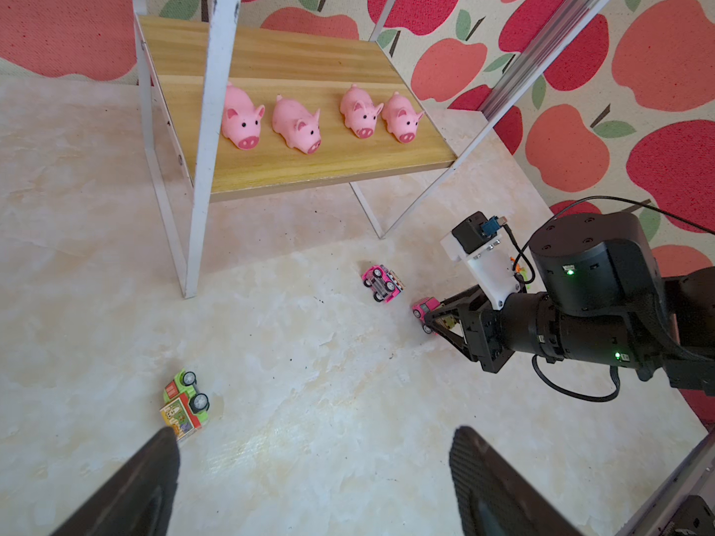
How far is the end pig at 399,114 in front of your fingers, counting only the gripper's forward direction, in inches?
11.7 in forward.
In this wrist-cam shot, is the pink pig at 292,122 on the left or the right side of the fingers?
From what I can see, left.
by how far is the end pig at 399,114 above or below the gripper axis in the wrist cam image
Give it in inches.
Go 2.0 in up.
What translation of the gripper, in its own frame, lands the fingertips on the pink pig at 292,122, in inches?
It's 0.8 in left, 2.1 in up and 9.1 in forward.
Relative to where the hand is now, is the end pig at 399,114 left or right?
Right, that's it.
